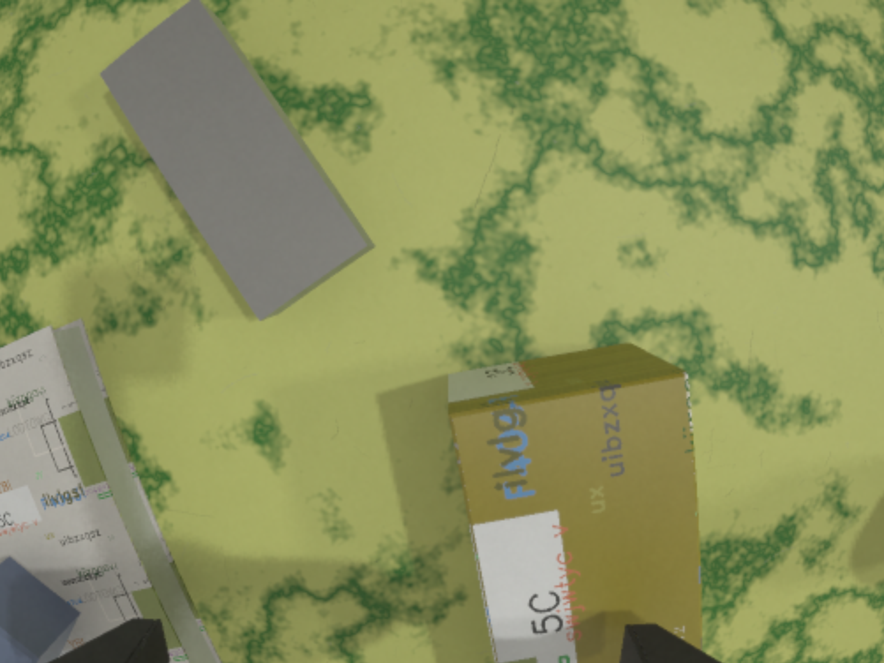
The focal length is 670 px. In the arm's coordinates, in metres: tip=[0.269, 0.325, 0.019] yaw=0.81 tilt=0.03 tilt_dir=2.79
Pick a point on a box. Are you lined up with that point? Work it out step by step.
Box: pixel (577, 533)
Going straight down, the gripper lands at: (403, 544)
Offset right in the image ≈ 0.044 m
Offset up in the image ≈ 0.027 m
Image right, in the arm's axes = (cos(yaw), sin(yaw)) = (cos(0.81), sin(0.81)) = (0.689, 0.724)
Image up, in the arm's axes = (-sin(yaw), cos(yaw)) = (-0.724, 0.689)
Move = offset right × image right + offset up × image up = 0.044 × (0.689, 0.724) + 0.027 × (-0.724, 0.689) = (0.011, 0.050) m
Target = tip + move = (0.269, 0.325) + (0.011, 0.050) = (0.280, 0.375) m
Distance to move = √(0.011² + 0.050²) = 0.051 m
Lined up (within 0.02 m)? 0.051 ≥ 0.02, so no
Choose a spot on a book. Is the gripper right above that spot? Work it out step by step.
Book: pixel (41, 505)
Going straight down, the gripper lands at: (403, 544)
Offset right in the image ≈ -0.114 m
Offset up in the image ≈ 0.018 m
Image right, in the arm's axes = (cos(yaw), sin(yaw)) = (cos(0.81), sin(0.81)) = (0.689, 0.724)
Image up, in the arm's axes = (-sin(yaw), cos(yaw)) = (-0.724, 0.689)
Move = offset right × image right + offset up × image up = -0.114 × (0.689, 0.724) + 0.018 × (-0.724, 0.689) = (-0.092, -0.070) m
Target = tip + move = (0.269, 0.325) + (-0.092, -0.070) = (0.177, 0.255) m
Distance to move = √((-0.092)² + (-0.070)²) = 0.116 m
Lined up (within 0.02 m)? 0.116 ≥ 0.02, so no
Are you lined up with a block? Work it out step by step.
Block: pixel (235, 161)
Going straight down, the gripper lands at: (403, 544)
Offset right in the image ≈ -0.041 m
Offset up in the image ≈ 0.116 m
Image right, in the arm's axes = (cos(yaw), sin(yaw)) = (cos(0.81), sin(0.81)) = (0.689, 0.724)
Image up, in the arm's axes = (-sin(yaw), cos(yaw)) = (-0.724, 0.689)
Move = offset right × image right + offset up × image up = -0.041 × (0.689, 0.724) + 0.116 × (-0.724, 0.689) = (-0.112, 0.050) m
Target = tip + move = (0.269, 0.325) + (-0.112, 0.050) = (0.157, 0.375) m
Distance to move = √((-0.112)² + 0.050²) = 0.123 m
Lined up (within 0.02 m)? 0.123 ≥ 0.02, so no
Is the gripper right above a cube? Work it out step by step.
Cube: pixel (7, 626)
Going straight down, the gripper lands at: (403, 544)
Offset right in the image ≈ -0.118 m
Offset up in the image ≈ -0.011 m
Image right, in the arm's axes = (cos(yaw), sin(yaw)) = (cos(0.81), sin(0.81)) = (0.689, 0.724)
Image up, in the arm's axes = (-sin(yaw), cos(yaw)) = (-0.724, 0.689)
Move = offset right × image right + offset up × image up = -0.118 × (0.689, 0.724) + (-0.011) × (-0.724, 0.689) = (-0.073, -0.093) m
Target = tip + move = (0.269, 0.325) + (-0.073, -0.093) = (0.196, 0.232) m
Distance to move = √((-0.073)² + (-0.093)²) = 0.118 m
Lined up (within 0.02 m)? 0.118 ≥ 0.02, so no
